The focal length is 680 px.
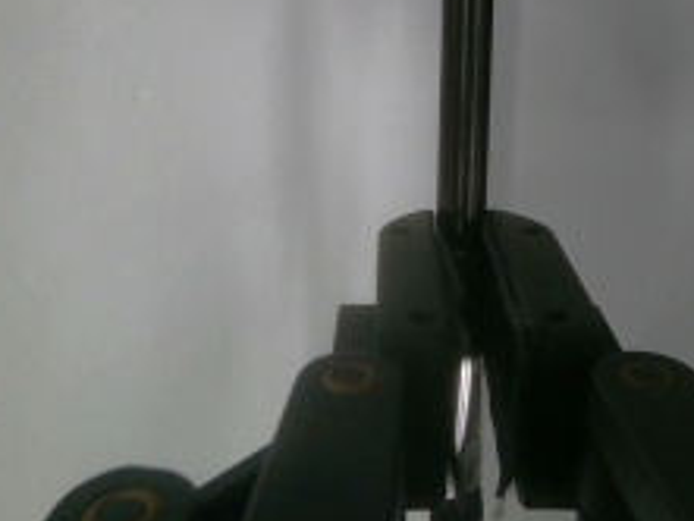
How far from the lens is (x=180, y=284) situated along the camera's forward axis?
0.477ft

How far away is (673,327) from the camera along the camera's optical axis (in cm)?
14.4

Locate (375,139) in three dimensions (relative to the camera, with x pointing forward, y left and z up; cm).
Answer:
(14.4, -0.6, 2.6)

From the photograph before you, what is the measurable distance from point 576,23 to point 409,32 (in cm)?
3.6

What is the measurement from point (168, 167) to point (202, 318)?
0.106 ft

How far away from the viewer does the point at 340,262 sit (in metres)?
0.145

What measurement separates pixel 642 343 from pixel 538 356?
8.1cm

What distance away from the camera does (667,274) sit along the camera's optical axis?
0.470 feet

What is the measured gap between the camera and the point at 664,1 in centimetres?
14.1

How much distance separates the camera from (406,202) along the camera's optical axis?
144 mm

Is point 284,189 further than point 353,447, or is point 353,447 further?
point 284,189

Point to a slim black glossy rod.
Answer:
(466, 86)

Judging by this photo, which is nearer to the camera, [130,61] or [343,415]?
[343,415]

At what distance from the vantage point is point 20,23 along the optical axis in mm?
144

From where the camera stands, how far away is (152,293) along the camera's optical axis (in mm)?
145

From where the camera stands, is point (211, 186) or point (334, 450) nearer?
point (334, 450)

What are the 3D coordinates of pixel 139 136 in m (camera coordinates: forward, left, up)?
(0.144, 0.043, 0.026)
